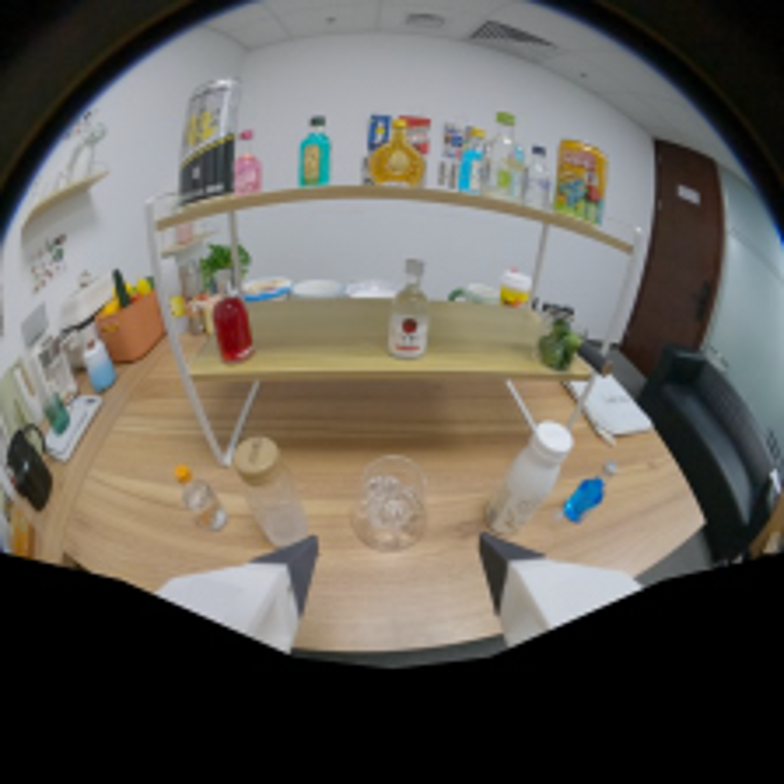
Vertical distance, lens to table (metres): 0.324
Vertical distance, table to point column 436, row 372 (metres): 0.158
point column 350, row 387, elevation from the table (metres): 0.000
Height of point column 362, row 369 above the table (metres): 0.160
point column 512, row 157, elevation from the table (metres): 0.376
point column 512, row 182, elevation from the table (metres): 0.351
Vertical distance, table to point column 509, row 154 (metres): 0.378
